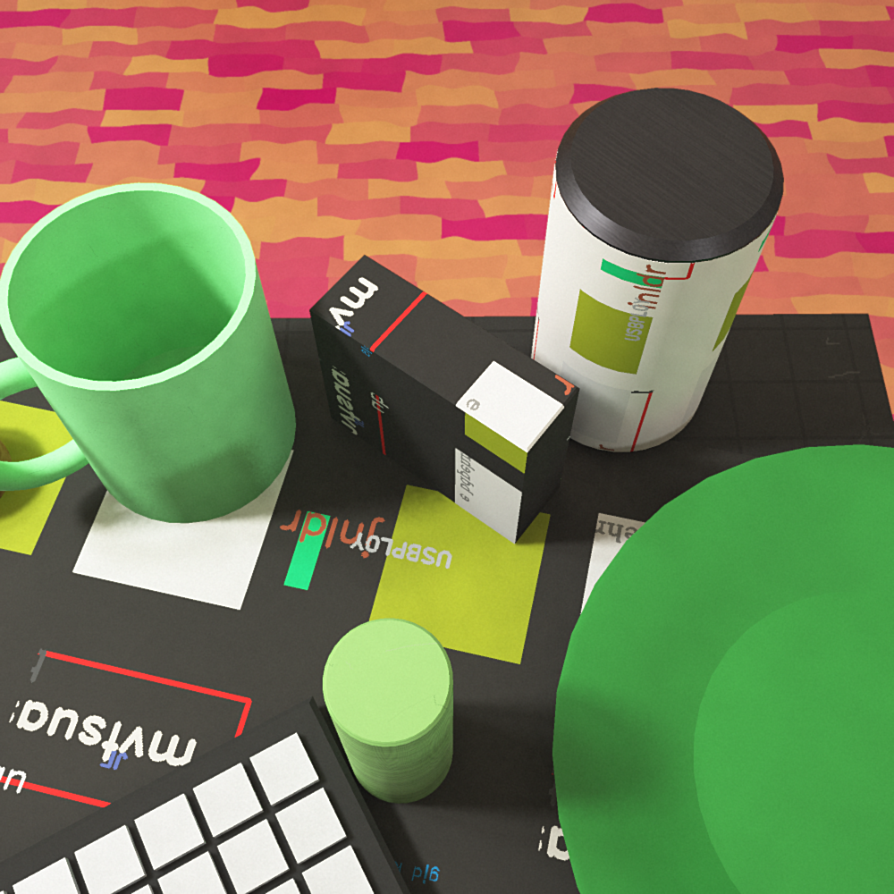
When the cylinder seen at (392, 707) and the box seen at (443, 396) are compared by distance to the camera, the closer is the cylinder.
In this image, the depth of point (261, 451) is roughly 36.9 centimetres.
From where the picture was taken, point (475, 383) is about 32.6 centimetres away.
Of the can seen at (650, 257) and point (201, 455), the more distant from the viewpoint is point (201, 455).
From where the picture was taken, point (147, 378) is about 30.3 centimetres away.
Of point (891, 383) and point (378, 397), the one sitting further away is point (891, 383).
The camera sees point (658, 839) at a depth of 32.2 centimetres.
